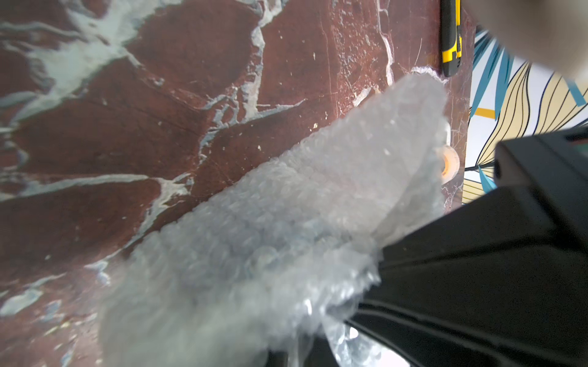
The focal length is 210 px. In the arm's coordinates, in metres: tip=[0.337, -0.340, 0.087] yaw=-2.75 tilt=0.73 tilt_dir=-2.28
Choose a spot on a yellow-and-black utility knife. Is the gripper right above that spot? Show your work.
Yellow-and-black utility knife: at (448, 47)
Where the gripper would land: (234, 245)
Offset right in the picture ≈ 0.317 m
Offset up in the picture ≈ 0.193 m
Picture right, in the arm's axes = (cos(yaw), sin(yaw)) = (cos(-2.75), sin(-2.75)) = (-0.924, -0.382)
Picture up, in the arm's axes = (-sin(yaw), cos(yaw)) = (0.382, -0.924)
Move = offset right · picture right + offset up · picture up = 0.317 · (-0.924, -0.382) + 0.193 · (0.382, -0.924) = (-0.219, -0.299) m
New position = tip + move = (0.337, -0.340) + (-0.219, -0.299) = (0.118, -0.639) m
Distance to move = √((-0.219)² + (-0.299)²) = 0.371 m
Lined up (within 0.02 m)? 0.371 ≥ 0.02, so no
